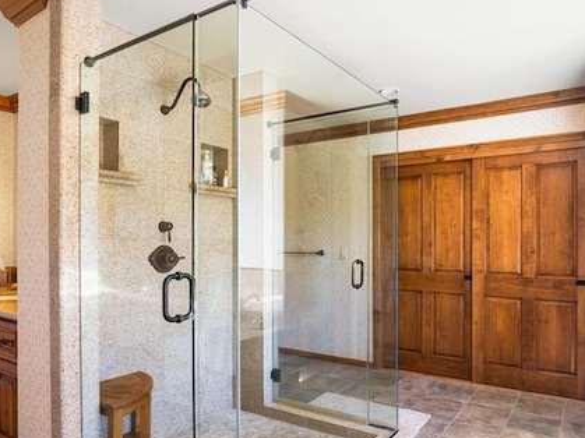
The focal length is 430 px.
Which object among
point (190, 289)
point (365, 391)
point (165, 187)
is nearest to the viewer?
point (190, 289)

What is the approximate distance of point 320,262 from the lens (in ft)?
10.7

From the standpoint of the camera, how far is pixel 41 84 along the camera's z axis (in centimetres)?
213

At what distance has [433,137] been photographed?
155 inches

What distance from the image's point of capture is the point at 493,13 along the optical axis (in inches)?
85.3

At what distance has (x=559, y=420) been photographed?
2768 mm

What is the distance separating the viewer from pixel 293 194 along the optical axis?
3111mm

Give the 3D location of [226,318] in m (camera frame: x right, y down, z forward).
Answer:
(-0.31, 0.49, 2.11)

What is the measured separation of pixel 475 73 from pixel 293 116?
135cm

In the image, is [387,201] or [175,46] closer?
[175,46]

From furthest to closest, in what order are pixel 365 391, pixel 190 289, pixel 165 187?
pixel 365 391
pixel 165 187
pixel 190 289

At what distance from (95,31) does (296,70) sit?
3.86 feet

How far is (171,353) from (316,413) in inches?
42.5

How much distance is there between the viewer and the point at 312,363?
3.09 m

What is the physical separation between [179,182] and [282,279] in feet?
4.07

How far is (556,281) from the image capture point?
3232 mm

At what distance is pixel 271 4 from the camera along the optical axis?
2227mm

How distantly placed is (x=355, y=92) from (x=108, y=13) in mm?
1522

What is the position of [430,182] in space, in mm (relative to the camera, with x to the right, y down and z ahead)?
(1331, -353, 3956)

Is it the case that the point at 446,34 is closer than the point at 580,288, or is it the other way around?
the point at 446,34

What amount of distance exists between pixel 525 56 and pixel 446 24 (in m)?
0.75

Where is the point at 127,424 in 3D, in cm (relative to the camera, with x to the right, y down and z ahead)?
(-79, 101, 218)

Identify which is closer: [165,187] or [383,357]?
[165,187]
